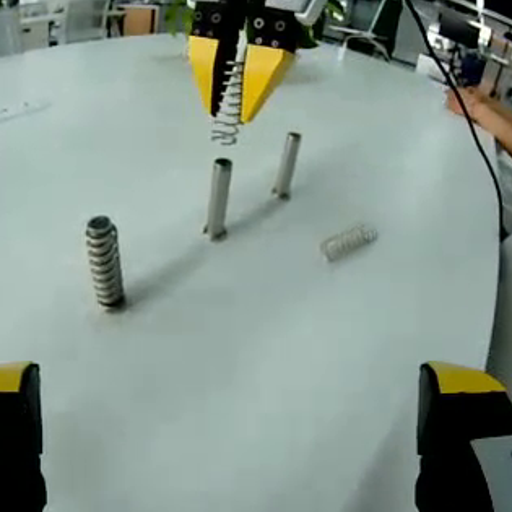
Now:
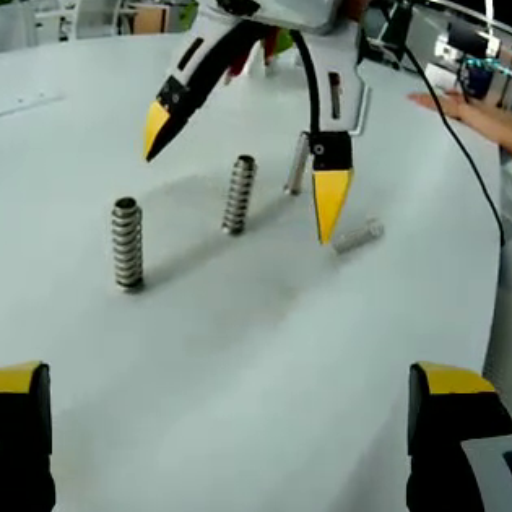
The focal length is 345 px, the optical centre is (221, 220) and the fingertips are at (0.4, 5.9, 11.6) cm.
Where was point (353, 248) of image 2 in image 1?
[346, 254]
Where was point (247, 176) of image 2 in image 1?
[226, 178]
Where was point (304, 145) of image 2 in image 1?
[291, 148]
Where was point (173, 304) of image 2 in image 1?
[156, 322]
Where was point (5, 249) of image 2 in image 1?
out of view
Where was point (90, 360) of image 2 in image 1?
[77, 378]
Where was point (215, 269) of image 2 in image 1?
[200, 280]
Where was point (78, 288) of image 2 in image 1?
[62, 306]
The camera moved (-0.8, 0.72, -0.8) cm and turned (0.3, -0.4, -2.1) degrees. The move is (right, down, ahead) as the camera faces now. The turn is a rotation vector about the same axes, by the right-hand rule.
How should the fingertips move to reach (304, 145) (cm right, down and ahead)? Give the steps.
In image 1: (291, 148)
Lens distortion: small
Without the rotation = (291, 148) rotated by (-0.3, 0.4, 2.1) degrees = (296, 152)
Parallax in x = 296 - 304 = -8 px, too small to triangulate
Depth ~ 27.9 cm
Right of the camera ~ 7.0 cm
Down from the camera ~ -6.3 cm
From the fingertips = (right, down, depth) - fingertips = (7.0, -6.3, 27.9) - (0.4, 5.9, 11.6) = (6.6, -12.2, 16.3) cm
Between the fingers? no
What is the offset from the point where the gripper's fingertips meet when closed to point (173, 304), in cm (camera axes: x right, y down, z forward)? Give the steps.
In image 1: (156, 322)
Lens distortion: small
Without the rotation = (156, 322) rotated by (-0.3, 0.4, 2.1) degrees = (155, 321)
Parallax in x = 155 - 173 = -18 px
Pixels from centre = 155 - 221 = -66 px
Depth = (focal length * move right - pixels from centre * move ahead) / parallax = (345 * (-0.8) - (-66) * (-0.8)) / (-18) = (-276 - 52.8) / (-18) = -328.8 / (-18) = 18.3 cm
Right of the camera ~ -2.6 cm
Down from the camera ~ 4.6 cm
From the fingertips = (right, down, depth) - fingertips = (-2.6, 4.6, 18.3) - (0.4, 5.9, 11.6) = (-3.0, -1.3, 6.7) cm
Between the fingers? no
